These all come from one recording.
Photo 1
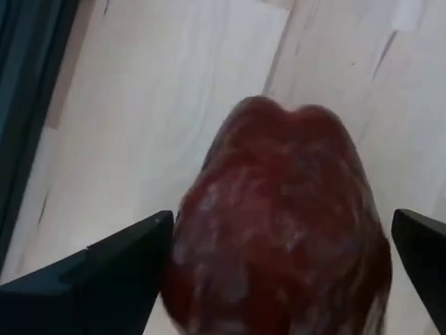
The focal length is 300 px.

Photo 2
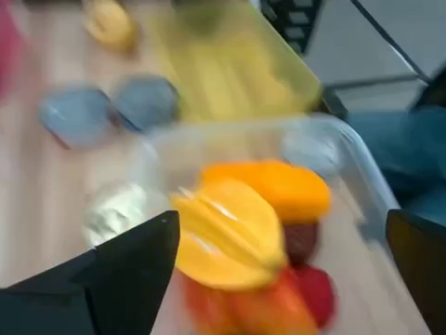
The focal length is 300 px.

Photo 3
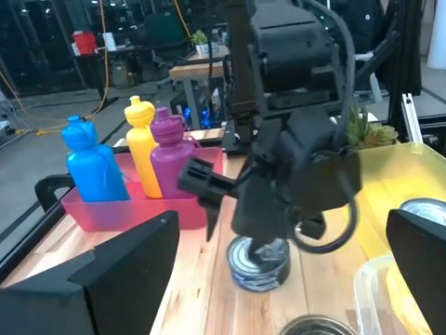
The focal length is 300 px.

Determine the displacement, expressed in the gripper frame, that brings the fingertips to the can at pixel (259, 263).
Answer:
left 13 millimeters, down 193 millimeters, forward 233 millimeters
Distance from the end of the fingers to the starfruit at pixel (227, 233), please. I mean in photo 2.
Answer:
95 millimeters
